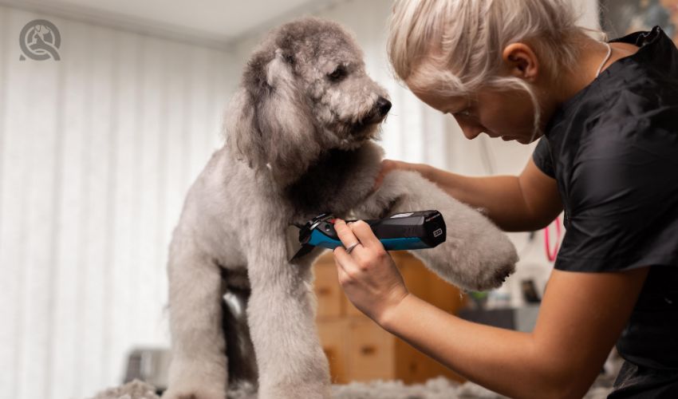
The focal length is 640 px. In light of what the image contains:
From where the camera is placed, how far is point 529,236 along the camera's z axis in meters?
2.73

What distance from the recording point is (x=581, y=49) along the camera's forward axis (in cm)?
81

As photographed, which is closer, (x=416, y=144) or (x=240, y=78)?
(x=240, y=78)

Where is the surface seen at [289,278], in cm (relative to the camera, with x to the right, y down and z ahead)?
(-8, 12, 96)

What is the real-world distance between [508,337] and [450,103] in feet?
0.95

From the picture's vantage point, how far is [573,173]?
706 millimetres

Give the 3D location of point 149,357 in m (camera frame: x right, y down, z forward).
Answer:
(-0.73, 0.61, 2.47)

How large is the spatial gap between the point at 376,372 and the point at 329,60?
72.6 inches

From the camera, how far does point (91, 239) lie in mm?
2412

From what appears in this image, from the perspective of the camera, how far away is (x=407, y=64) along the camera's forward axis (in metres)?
0.81

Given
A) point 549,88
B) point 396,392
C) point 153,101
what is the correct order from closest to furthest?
1. point 549,88
2. point 396,392
3. point 153,101

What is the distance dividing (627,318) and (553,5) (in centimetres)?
37

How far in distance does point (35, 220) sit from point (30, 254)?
350mm

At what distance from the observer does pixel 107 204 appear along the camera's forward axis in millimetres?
2389

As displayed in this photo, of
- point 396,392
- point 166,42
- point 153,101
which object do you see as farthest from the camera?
point 153,101

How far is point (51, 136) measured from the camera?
5.45 feet

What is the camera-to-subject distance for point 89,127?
209 cm

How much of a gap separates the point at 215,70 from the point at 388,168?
41.7 inches

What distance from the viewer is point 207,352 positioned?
1.12 metres

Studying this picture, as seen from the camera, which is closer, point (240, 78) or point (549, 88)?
point (549, 88)

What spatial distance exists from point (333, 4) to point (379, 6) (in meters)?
0.16

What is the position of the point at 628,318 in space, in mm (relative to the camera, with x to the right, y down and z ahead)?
(320, 131, 707)

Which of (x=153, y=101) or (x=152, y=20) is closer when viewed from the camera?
(x=152, y=20)
